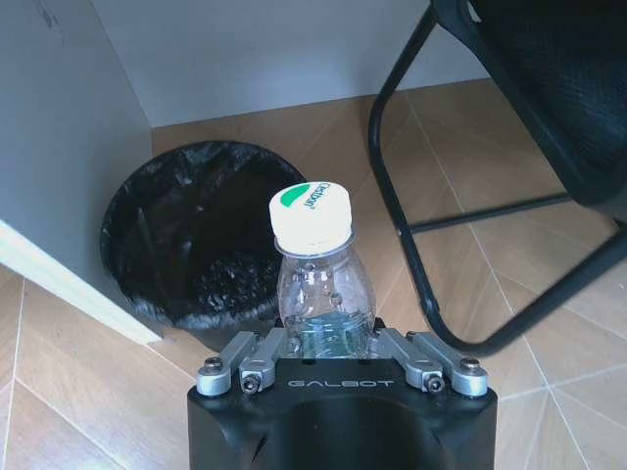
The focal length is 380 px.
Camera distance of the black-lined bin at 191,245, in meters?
0.600 meters.

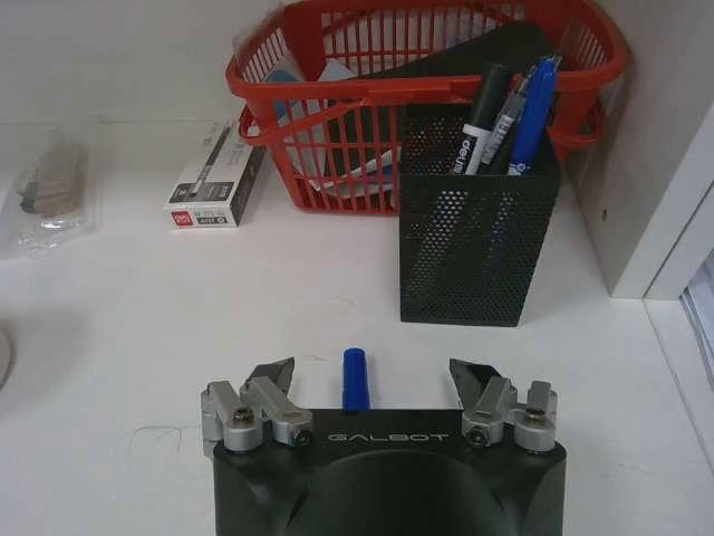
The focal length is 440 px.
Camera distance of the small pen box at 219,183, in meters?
0.365 meters.

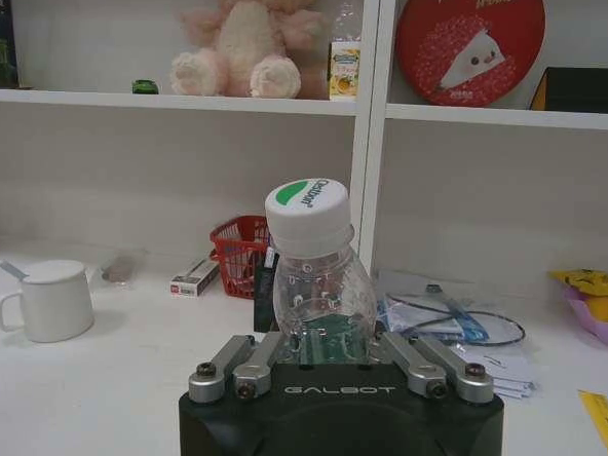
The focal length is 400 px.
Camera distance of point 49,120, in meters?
0.916 meters.

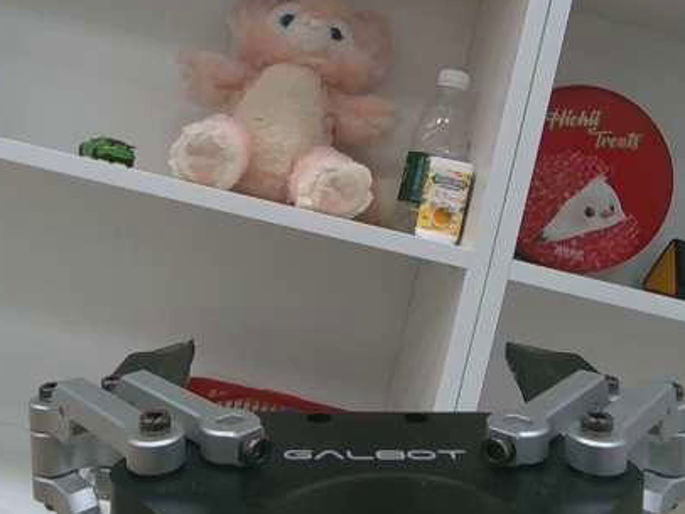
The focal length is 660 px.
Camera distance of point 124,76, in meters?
0.802 meters.

